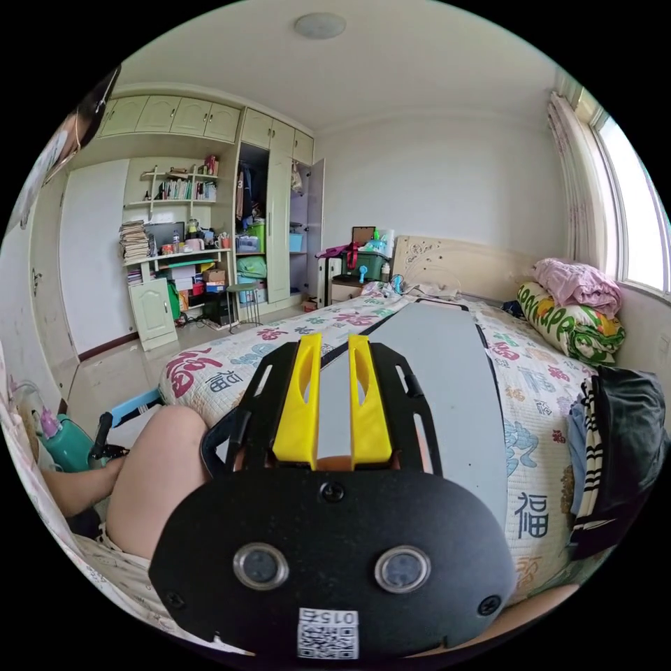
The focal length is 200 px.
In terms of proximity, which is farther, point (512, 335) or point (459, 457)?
point (512, 335)

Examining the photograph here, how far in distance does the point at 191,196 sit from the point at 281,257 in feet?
7.170

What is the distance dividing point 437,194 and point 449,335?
3.035m

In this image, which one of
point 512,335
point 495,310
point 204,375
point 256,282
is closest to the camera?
point 204,375

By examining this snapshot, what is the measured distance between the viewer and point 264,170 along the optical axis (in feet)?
9.382

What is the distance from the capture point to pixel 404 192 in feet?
9.291

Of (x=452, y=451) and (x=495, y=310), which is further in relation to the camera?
(x=495, y=310)

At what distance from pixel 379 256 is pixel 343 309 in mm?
1936

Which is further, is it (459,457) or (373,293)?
(373,293)

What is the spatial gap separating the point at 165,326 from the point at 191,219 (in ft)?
6.502

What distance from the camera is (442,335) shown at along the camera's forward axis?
3.483 ft

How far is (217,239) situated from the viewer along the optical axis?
2.835 metres

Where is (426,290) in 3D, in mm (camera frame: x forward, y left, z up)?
(2578, -1292, 722)

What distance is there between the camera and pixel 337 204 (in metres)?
3.552

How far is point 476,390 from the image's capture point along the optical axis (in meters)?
0.573

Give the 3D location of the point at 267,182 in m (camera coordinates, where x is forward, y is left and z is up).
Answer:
(2.898, 1.270, 2.970)

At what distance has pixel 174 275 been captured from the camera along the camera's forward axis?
253.6 centimetres

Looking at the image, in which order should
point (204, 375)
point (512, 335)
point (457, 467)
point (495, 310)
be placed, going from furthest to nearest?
1. point (495, 310)
2. point (512, 335)
3. point (204, 375)
4. point (457, 467)

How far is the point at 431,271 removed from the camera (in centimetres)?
291.8

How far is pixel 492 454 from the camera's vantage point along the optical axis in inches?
13.28

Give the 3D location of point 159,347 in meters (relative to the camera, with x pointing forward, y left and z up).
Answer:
(2.340, 2.692, -0.093)

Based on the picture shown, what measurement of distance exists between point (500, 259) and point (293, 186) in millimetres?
4217

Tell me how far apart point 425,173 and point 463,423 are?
3960 mm
